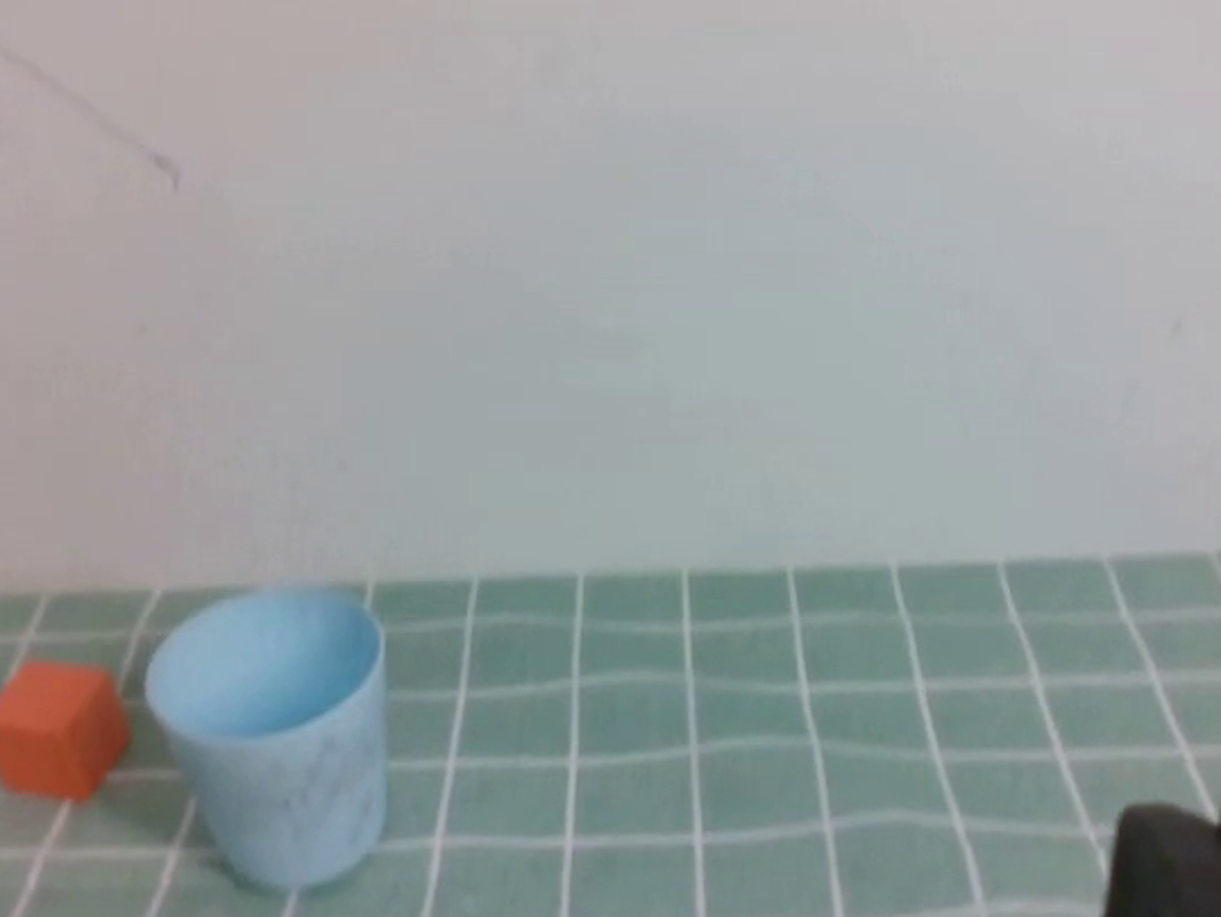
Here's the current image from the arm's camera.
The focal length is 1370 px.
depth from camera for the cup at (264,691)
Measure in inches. 20.2 inches
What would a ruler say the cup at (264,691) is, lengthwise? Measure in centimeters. 10.7 centimeters
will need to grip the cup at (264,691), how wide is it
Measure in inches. 2.9 inches
